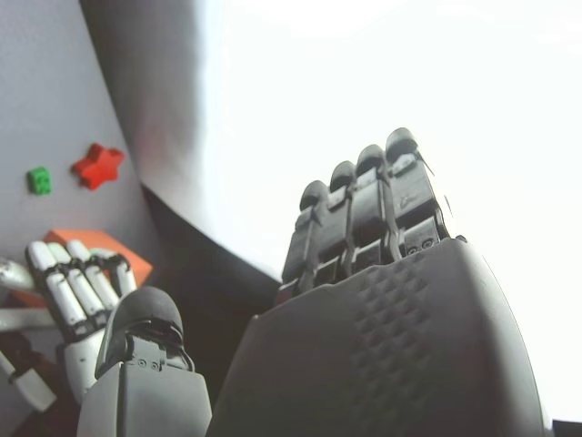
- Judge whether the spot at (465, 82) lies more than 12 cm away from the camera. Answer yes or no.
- yes
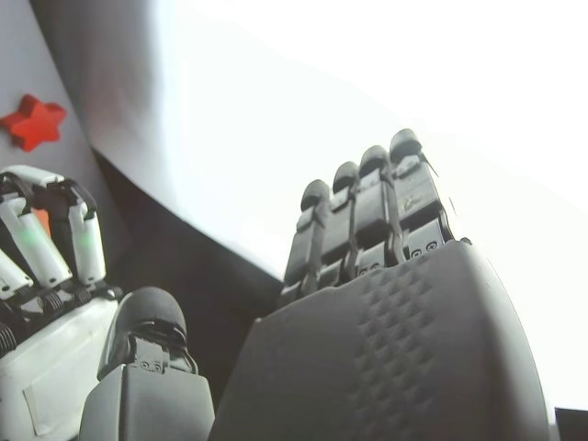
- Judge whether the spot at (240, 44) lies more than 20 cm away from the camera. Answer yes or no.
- yes
